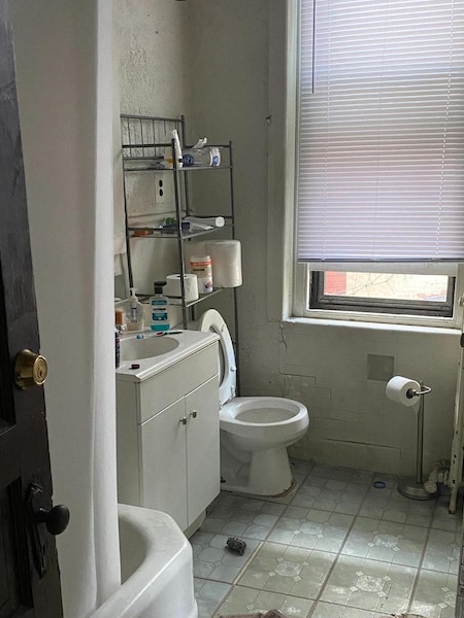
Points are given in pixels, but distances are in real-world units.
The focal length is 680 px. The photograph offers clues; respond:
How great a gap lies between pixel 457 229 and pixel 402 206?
27cm

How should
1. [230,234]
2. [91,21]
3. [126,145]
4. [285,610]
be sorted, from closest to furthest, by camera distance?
1. [91,21]
2. [285,610]
3. [126,145]
4. [230,234]

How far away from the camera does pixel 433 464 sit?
3206 mm

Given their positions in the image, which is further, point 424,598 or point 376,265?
point 376,265

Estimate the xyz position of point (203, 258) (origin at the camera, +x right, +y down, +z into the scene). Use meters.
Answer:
(-0.13, -0.23, 3.10)

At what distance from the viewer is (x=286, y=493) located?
10.3ft

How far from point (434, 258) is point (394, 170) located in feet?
1.47

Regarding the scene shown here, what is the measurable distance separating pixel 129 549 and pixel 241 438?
1.06 m

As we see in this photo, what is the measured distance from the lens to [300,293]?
11.4ft

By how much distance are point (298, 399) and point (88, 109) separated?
2355 millimetres

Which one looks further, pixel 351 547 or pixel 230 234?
pixel 230 234

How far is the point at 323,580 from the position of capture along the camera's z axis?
2.43 meters

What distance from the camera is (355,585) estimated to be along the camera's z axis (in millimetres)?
2393

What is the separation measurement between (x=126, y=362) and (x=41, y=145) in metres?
1.28

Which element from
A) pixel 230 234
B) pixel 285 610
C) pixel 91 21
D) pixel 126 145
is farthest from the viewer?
pixel 230 234

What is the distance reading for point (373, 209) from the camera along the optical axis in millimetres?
3213

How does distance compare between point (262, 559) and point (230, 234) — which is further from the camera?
point (230, 234)

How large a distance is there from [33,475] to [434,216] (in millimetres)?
2490

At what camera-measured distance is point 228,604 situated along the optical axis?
2317mm

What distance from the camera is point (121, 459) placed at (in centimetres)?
232

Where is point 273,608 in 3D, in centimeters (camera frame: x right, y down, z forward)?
(14, 104, 228)

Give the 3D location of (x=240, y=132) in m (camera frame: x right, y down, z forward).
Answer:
(0.05, -0.86, 3.38)

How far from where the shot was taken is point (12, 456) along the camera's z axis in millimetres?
997
